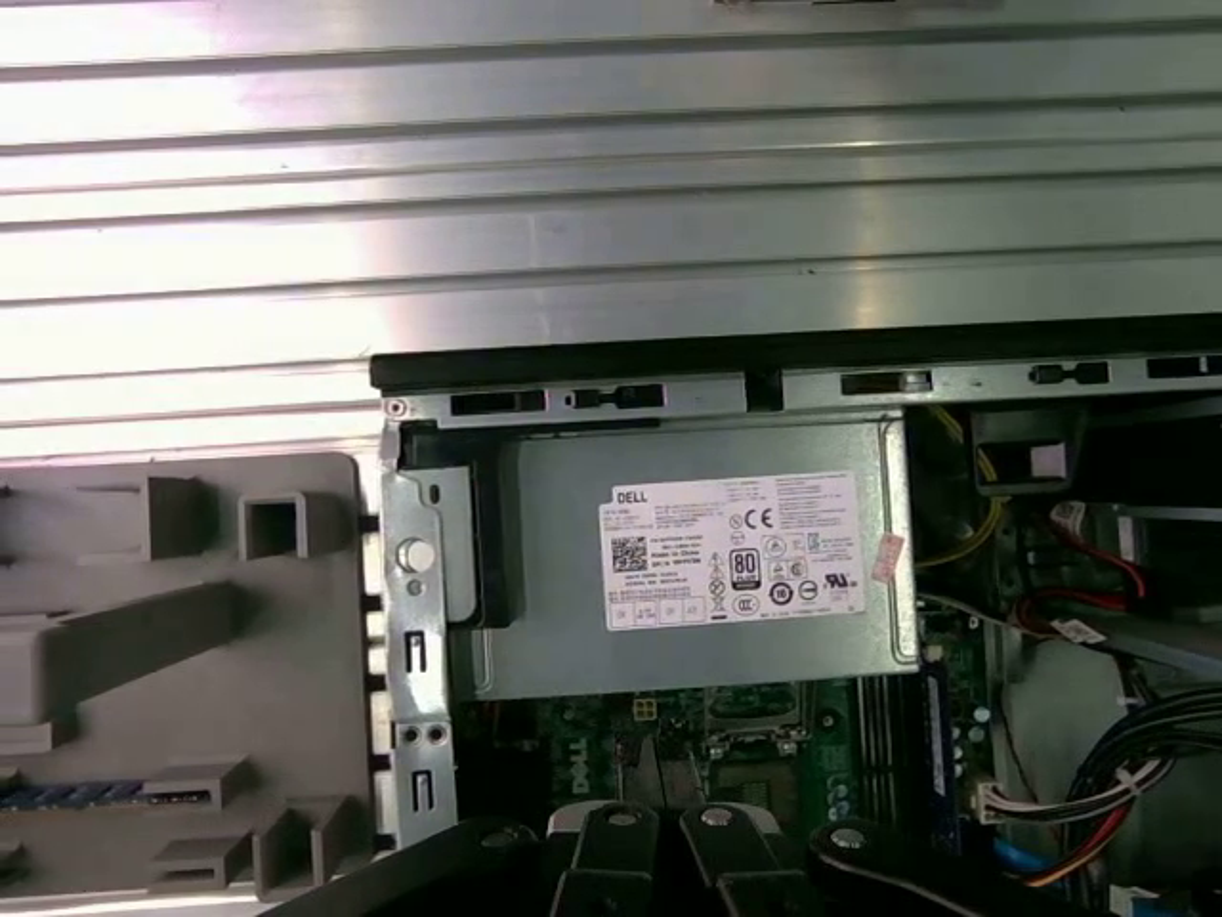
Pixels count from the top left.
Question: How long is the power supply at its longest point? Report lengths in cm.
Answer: 11.3cm.

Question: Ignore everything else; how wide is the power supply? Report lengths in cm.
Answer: 7.8cm.

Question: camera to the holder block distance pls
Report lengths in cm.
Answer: 32.0cm.

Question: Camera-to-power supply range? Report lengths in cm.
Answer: 22.5cm.

